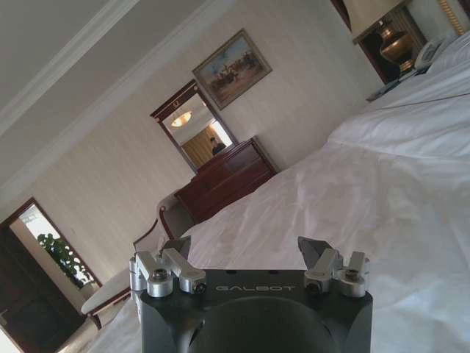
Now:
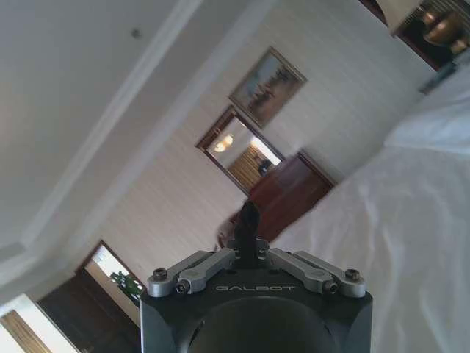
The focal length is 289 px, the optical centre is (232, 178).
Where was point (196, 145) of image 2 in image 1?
[151, 115]
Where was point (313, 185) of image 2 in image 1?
[260, 173]
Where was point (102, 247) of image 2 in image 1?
[32, 206]
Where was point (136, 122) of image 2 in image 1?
[89, 77]
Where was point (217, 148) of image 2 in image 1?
[174, 124]
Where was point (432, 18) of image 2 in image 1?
[388, 34]
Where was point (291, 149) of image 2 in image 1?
[246, 135]
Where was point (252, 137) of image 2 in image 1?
[211, 118]
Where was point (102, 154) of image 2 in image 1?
[45, 105]
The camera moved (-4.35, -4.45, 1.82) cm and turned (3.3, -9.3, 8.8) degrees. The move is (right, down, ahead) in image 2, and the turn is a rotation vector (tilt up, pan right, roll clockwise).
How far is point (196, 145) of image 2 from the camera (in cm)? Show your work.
In image 1: (151, 115)
Lens distortion: small
Without the rotation = (151, 115) rotated by (-3.3, 9.3, -8.8) degrees = (193, 143)
Shift in x = 193 - 196 = -3 px, too small to triangulate
Depth by eye: about 381.7 cm
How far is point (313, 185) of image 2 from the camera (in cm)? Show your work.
In image 1: (260, 173)
Lens distortion: small
Without the rotation = (260, 173) rotated by (-3.3, 9.3, -8.8) degrees = (309, 182)
Shift in x = 309 - 313 = -4 px, too small to triangulate
Depth by eye: about 312.9 cm
